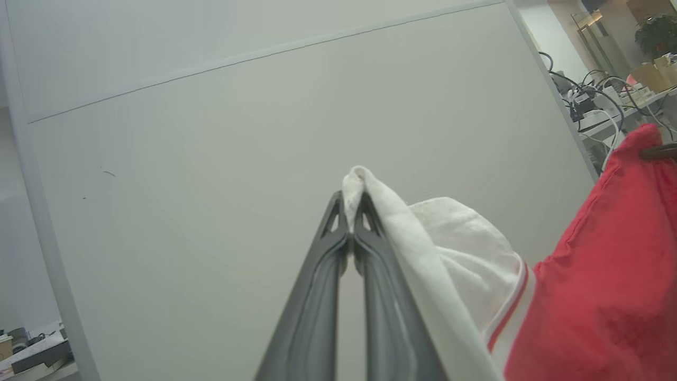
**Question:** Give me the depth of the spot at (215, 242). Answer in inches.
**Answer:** ~18.6 in.

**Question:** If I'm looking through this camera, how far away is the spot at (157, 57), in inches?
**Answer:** ~21.1 in.

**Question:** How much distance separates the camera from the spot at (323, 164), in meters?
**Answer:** ~0.518 m.

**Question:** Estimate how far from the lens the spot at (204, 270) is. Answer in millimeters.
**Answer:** ~466 mm.

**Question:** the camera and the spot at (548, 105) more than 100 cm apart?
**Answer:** No.

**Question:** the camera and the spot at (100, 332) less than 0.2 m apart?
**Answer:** No.

